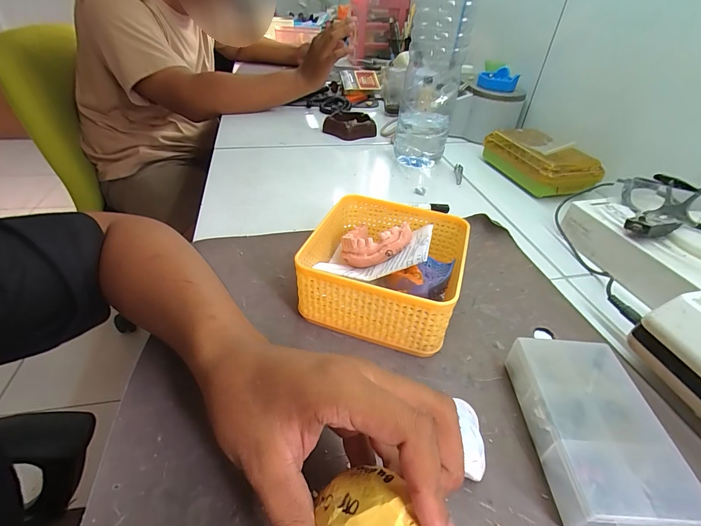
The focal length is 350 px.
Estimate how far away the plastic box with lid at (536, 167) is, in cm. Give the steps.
Edges: (485, 136), (595, 184)
Actual size ≈ 19.7 cm
Apparent size = √((595 − 485)² + (184 − 136)²) = 120 px
Distance from the camera = focal length × actual size ÷ apparent size = 350 × 19.7 ÷ 120 = 57.5 cm
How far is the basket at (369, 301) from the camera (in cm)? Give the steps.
Edges: (296, 254), (459, 297)
Actual size ≈ 15.6 cm
Apparent size = √((459 − 296)² + (297 − 254)²) = 169 px
Distance from the camera = focal length × actual size ÷ apparent size = 350 × 15.6 ÷ 169 = 32.3 cm
